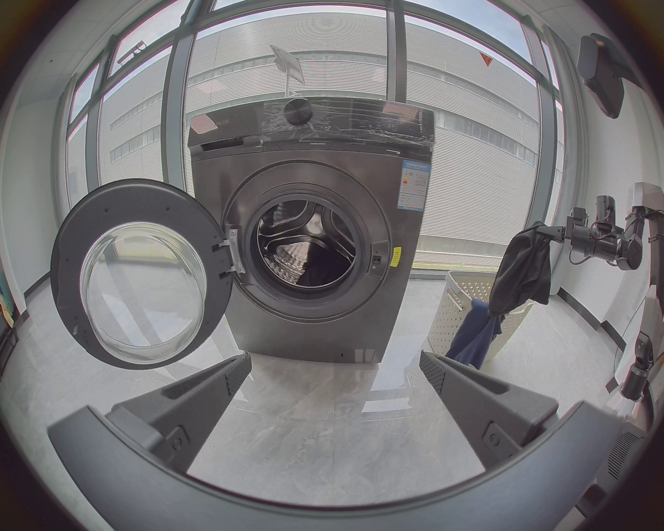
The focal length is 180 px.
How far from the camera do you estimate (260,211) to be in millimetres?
404

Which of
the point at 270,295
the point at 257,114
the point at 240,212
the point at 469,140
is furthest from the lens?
the point at 469,140

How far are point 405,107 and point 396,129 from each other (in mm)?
60

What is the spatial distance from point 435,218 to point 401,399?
1154mm

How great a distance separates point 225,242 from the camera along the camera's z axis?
0.417 metres

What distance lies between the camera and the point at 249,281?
50.5 centimetres

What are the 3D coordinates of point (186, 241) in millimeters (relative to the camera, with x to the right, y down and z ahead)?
(-320, -52, 330)

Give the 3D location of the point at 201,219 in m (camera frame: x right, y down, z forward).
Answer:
(-0.291, -0.102, 0.343)

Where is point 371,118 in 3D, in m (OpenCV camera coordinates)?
(0.081, -0.297, 0.298)

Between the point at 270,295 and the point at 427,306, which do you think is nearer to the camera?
the point at 270,295

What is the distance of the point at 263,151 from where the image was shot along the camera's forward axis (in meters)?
0.340

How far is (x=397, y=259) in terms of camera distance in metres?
0.441

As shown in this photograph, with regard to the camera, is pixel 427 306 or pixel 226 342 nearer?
pixel 226 342

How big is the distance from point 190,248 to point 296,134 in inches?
13.29

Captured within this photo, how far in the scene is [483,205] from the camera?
1099mm

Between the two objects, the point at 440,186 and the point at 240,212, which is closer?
the point at 240,212

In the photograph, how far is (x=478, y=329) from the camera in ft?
1.484

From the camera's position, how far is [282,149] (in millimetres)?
337

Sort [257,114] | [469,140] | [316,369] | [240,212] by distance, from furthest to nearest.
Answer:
[469,140]
[316,369]
[240,212]
[257,114]

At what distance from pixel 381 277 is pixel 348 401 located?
17.56 inches

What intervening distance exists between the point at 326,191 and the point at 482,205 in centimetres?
140.6

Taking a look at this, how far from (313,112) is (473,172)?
4.317 ft

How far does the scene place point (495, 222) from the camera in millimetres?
1152
